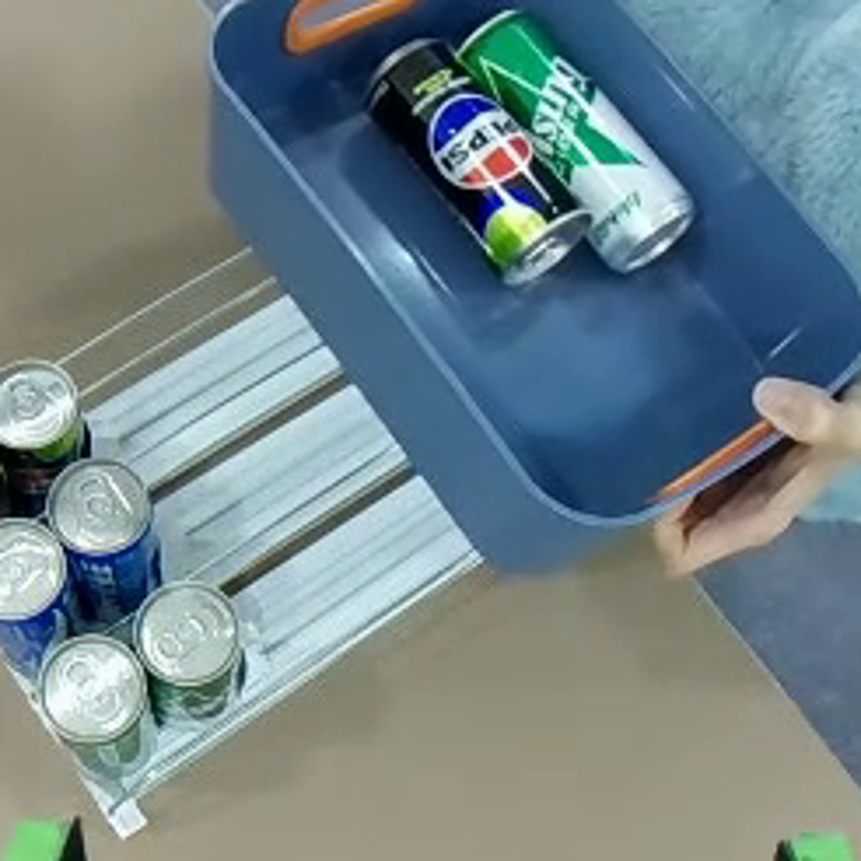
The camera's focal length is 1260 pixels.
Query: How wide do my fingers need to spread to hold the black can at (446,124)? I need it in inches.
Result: 1.9 inches.
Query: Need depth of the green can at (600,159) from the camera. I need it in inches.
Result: 22.3 inches.
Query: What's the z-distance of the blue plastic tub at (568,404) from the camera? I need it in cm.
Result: 58.0 centimeters.
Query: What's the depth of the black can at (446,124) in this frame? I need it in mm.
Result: 559 millimeters.
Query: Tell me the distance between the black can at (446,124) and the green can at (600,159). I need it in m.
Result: 0.073 meters.
